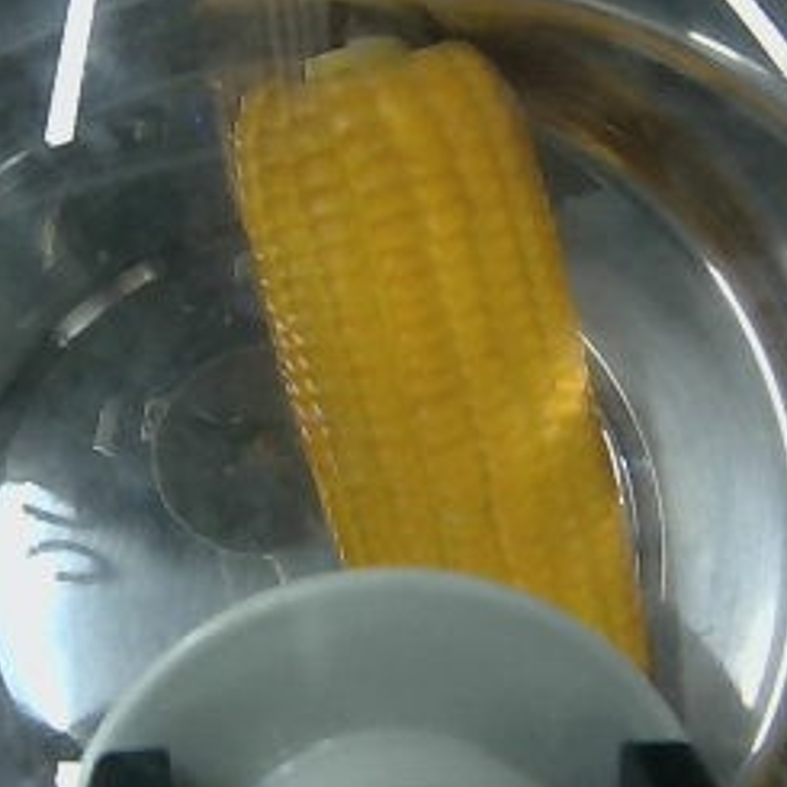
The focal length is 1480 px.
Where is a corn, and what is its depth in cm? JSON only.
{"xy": [390, 194], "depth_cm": 22.0}
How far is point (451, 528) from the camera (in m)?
0.229
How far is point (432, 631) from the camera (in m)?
0.151
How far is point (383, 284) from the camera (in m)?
0.223
